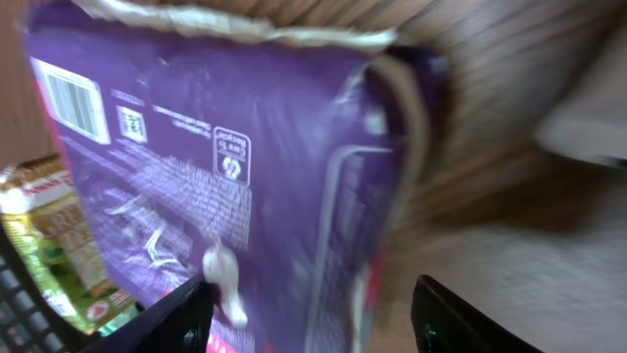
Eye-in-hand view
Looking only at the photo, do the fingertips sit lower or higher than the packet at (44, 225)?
In the photo, the fingertips appear lower than the packet at (44, 225).
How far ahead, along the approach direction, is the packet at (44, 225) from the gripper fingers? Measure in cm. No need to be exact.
I'd say 11 cm.
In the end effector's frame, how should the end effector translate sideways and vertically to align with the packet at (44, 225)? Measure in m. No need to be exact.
You'd move 0.19 m left and 0.05 m down.
